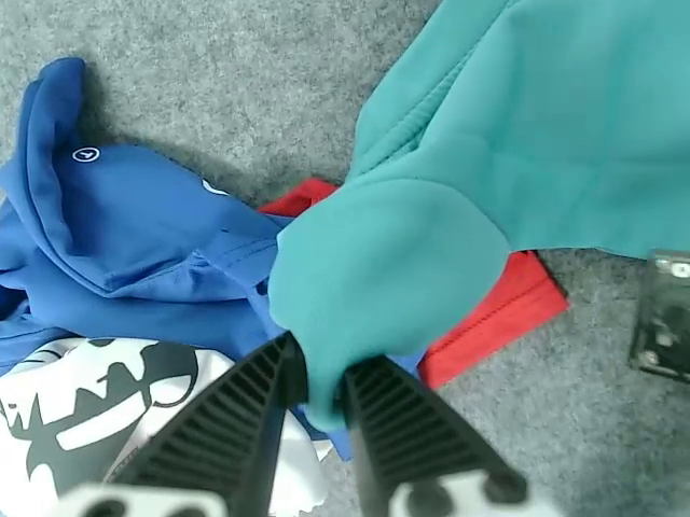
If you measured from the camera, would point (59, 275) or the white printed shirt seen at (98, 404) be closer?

the white printed shirt seen at (98, 404)

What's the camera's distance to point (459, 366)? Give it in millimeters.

approx. 245 mm

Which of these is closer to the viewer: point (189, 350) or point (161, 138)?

point (189, 350)

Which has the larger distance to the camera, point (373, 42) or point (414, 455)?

point (373, 42)

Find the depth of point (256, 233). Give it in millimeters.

approx. 219 mm

